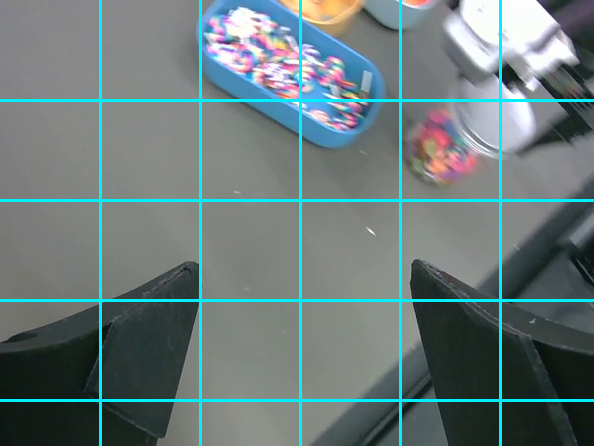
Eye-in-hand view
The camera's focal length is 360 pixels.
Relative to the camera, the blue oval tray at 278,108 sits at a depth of 35.5 centimeters.
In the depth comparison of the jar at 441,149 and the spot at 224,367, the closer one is the spot at 224,367.
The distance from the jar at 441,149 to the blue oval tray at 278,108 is 17.1 centimeters.
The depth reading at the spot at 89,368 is 7.4 centimeters.
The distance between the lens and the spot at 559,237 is 46.1 centimeters.
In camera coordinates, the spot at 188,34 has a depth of 38.0 centimeters.
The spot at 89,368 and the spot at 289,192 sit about 30.2 centimeters from each other.
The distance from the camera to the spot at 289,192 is 36.8 centimeters.
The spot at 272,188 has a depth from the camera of 36.4 centimeters.
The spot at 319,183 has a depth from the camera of 38.0 centimeters.
